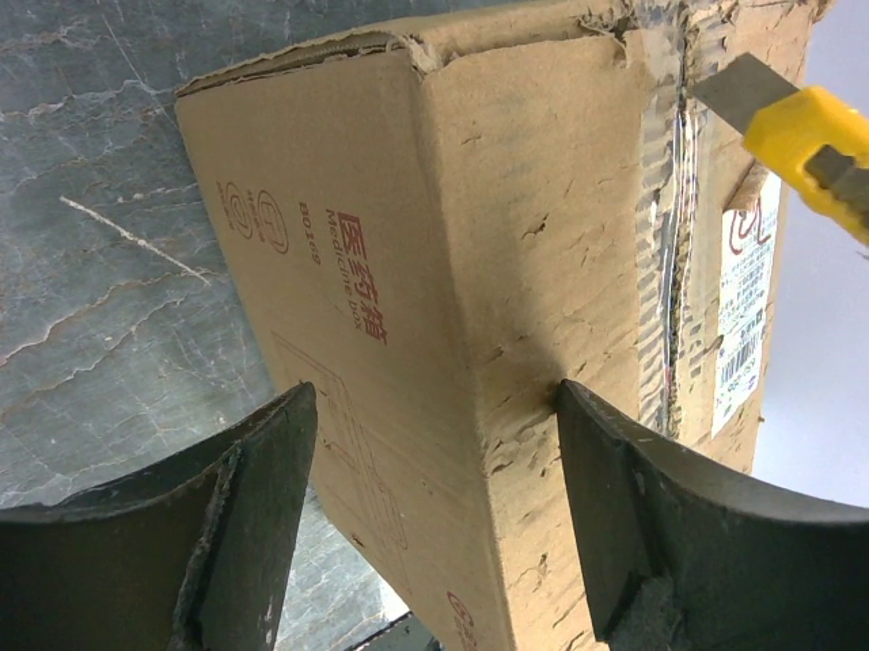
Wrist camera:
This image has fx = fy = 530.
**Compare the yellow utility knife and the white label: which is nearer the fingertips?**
the yellow utility knife

